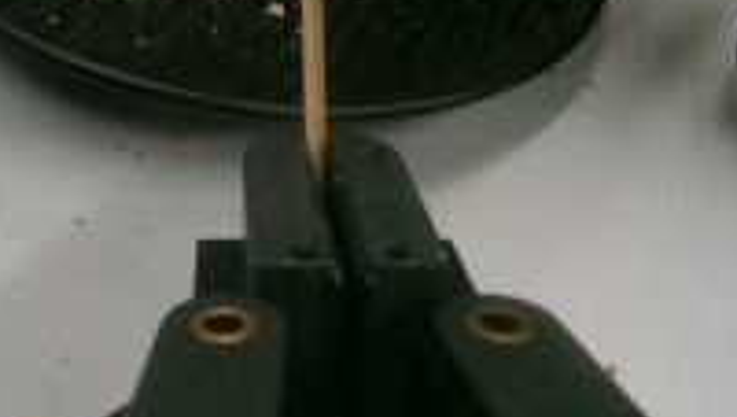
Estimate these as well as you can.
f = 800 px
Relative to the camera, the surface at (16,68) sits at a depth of 17.6 centimetres.
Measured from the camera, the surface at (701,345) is 18.4 centimetres away.
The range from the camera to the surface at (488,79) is 18.4 centimetres.
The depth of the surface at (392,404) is 8.1 centimetres.
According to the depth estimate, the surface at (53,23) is 16.0 centimetres from the camera.
